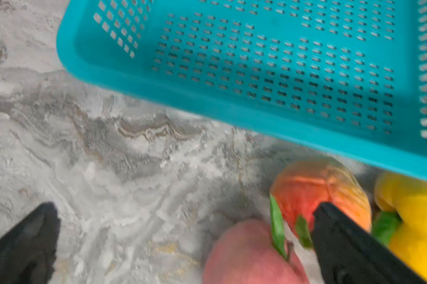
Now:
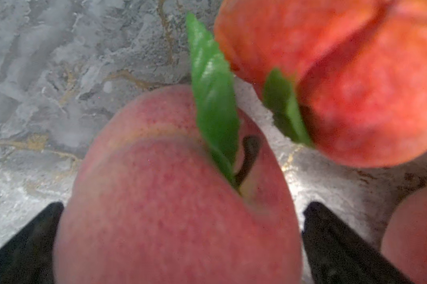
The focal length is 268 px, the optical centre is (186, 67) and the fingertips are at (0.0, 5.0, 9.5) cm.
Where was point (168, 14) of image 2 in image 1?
[243, 182]
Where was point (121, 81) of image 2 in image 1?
[219, 215]
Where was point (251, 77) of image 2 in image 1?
[290, 218]
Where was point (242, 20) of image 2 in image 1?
[285, 195]
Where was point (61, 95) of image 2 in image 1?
[187, 220]
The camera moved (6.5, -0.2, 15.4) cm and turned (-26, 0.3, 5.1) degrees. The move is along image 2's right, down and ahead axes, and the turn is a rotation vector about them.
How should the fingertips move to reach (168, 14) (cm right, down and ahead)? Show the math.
In image 1: (243, 182)
Lens distortion: small
Without the rotation = (243, 182) rotated by (26, -0.3, -5.1) degrees = (241, 49)
Parallax in x = 241 - 168 = 73 px
Pixels from centre = 241 - 186 = 55 px
Depth = (focal length * move right - pixels from centre * move ahead) / parallax = (268 * 6.5 - 55 * 15.4) / 73 = (1742 - 847) / 73 = 895 / 73 = 12.3 cm
Right of the camera = (x - centre x) * depth / focal length = (168 - 186) * 12.3 / 268 = -0.8 cm
Down from the camera = (y - centre y) * depth / focal length = (14 - 67) * 12.3 / 268 = -2.4 cm
From the fingertips = (right, down, depth) - fingertips = (-0.8, -2.4, 12.3) - (0.0, 5.0, 9.5) = (-0.8, -7.4, 2.8) cm
Between the fingers? no
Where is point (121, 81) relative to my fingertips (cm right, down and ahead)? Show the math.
In image 1: (219, 215)
Lens distortion: small
Without the rotation = (219, 215) rotated by (26, -0.3, -5.1) degrees = (220, 78)
Parallax in x = 220 - 121 = 99 px
Pixels from centre = 220 - 186 = 34 px
Depth = (focal length * move right - pixels from centre * move ahead) / parallax = (268 * 6.5 - 34 * 15.4) / 99 = (1742 - 523.6) / 99 = 1218.4 / 99 = 12.3 cm
Right of the camera = (x - centre x) * depth / focal length = (121 - 186) * 12.3 / 268 = -3.0 cm
Down from the camera = (y - centre y) * depth / focal length = (81 - 67) * 12.3 / 268 = 0.6 cm
From the fingertips = (right, down, depth) - fingertips = (-3.0, 0.6, 12.3) - (0.0, 5.0, 9.5) = (-3.0, -4.4, 2.8) cm
Between the fingers? no
